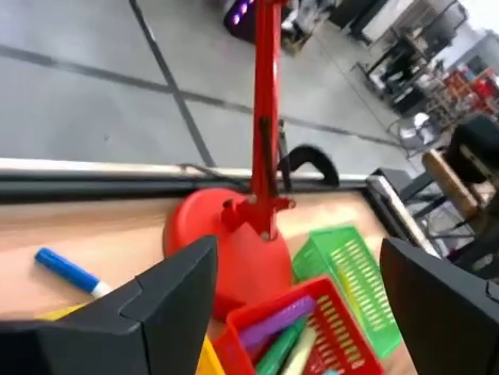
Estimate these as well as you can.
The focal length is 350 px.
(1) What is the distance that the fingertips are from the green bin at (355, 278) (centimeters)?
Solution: My estimate: 38.7 centimeters.
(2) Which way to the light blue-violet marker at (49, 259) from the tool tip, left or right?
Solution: Confirmed: left.
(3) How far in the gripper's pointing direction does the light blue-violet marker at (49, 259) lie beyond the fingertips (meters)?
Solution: Around 0.119 meters to go.
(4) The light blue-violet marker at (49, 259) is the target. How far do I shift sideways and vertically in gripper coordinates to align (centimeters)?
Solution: It's 17.3 centimeters left and 7.3 centimeters down.
